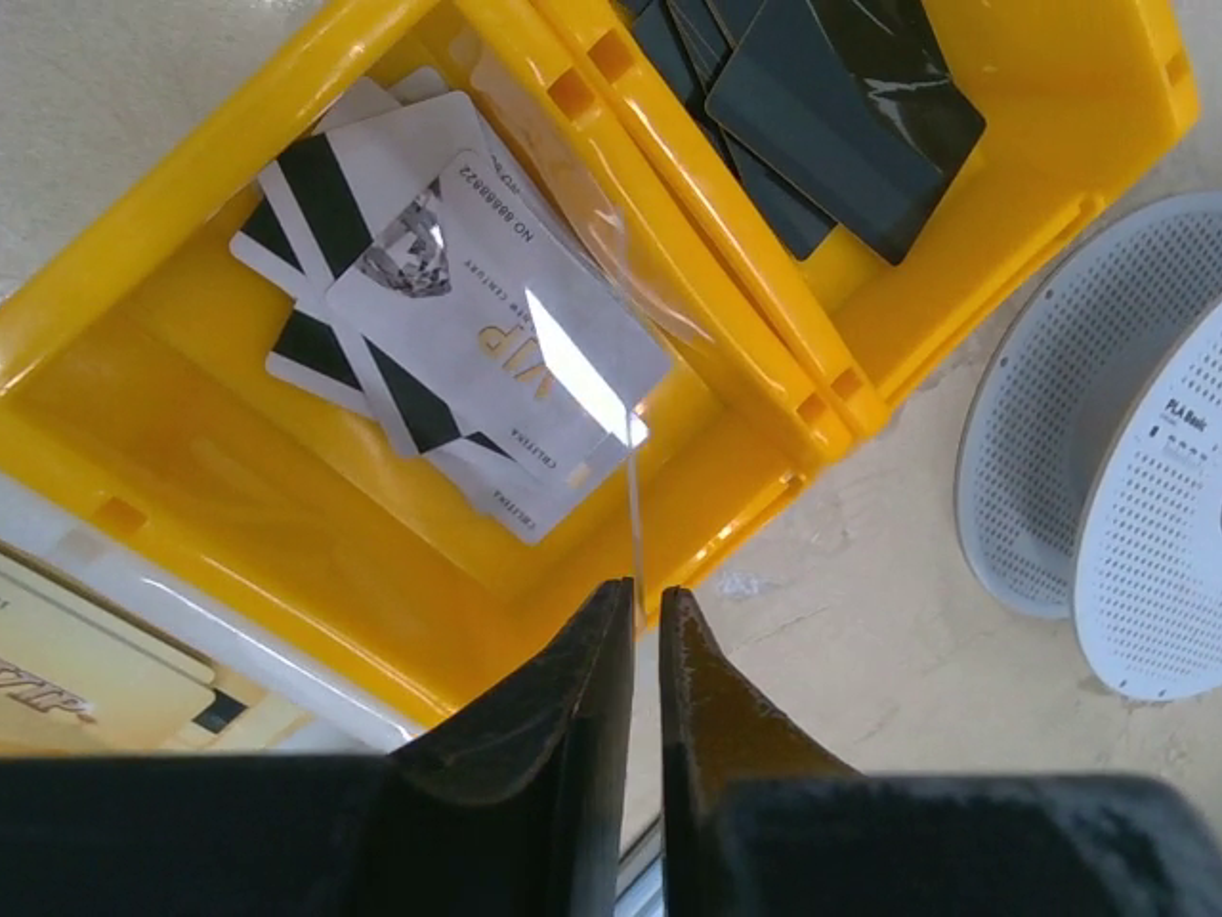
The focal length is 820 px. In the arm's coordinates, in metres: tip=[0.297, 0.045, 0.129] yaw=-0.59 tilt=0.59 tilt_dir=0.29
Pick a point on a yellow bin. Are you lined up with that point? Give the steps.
Yellow bin: at (153, 461)
Going straight down, the gripper lands at: (517, 416)
Offset right in the picture ~ -0.082 m
Offset up in the picture ~ 0.018 m (as if seen from straight overhead; perspective puts the point's pixel below the landing spot)
Picture right, in the arm's axes = (cos(yaw), sin(yaw)) = (cos(-0.59), sin(-0.59)) = (0.831, -0.556)
Picture up, in the arm's axes = (-sin(yaw), cos(yaw)) = (0.556, 0.831)
Move = offset right * picture right + offset up * picture up = -0.082 * (0.831, -0.556) + 0.018 * (0.556, 0.831) = (-0.058, 0.061) m
New position = tip + move = (0.297, 0.045) + (-0.058, 0.061) = (0.239, 0.106) m
Length of the move = sqrt((-0.058)**2 + 0.061**2) = 0.084 m
Lined up (within 0.02 m)? 0.084 >= 0.02, so no
